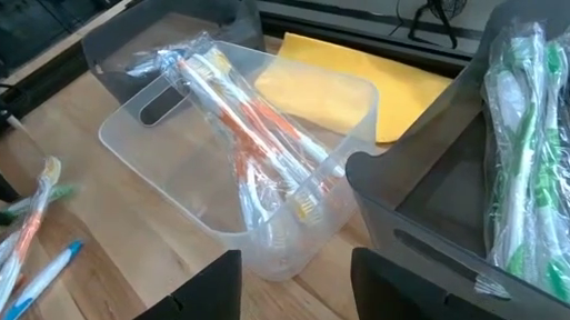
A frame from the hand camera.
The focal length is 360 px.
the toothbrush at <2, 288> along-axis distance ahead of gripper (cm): 17.8
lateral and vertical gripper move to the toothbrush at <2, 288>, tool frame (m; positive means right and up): -0.254, -0.134
